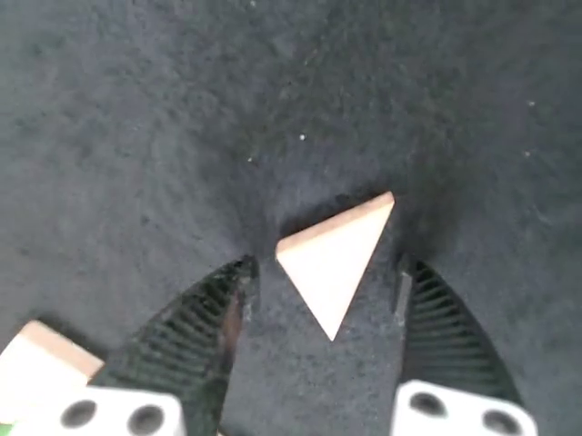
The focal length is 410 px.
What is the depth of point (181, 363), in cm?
8.7
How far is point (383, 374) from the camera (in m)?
0.141
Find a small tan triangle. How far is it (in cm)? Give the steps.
Position in the image: (324, 258)
Edge pixels: (291, 235), (365, 268)
Size in the image = √((365 - 291)² + (268 - 235)²) = 81 px
Actual size ≈ 2.3 cm
Distance from the camera = focal length · actual size / size in the image = 410 · 2.3 / 81 = 11.6 cm
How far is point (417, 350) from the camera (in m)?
0.091
